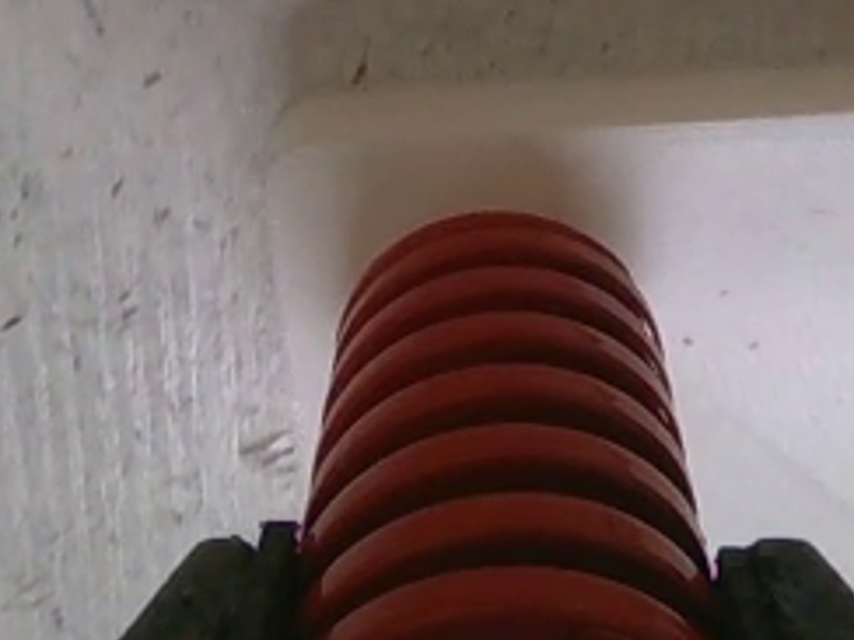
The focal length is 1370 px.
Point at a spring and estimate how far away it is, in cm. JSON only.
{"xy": [502, 526], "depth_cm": 8.2}
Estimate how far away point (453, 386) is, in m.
0.098
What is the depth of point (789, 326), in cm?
13.9
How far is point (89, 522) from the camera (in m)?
0.156
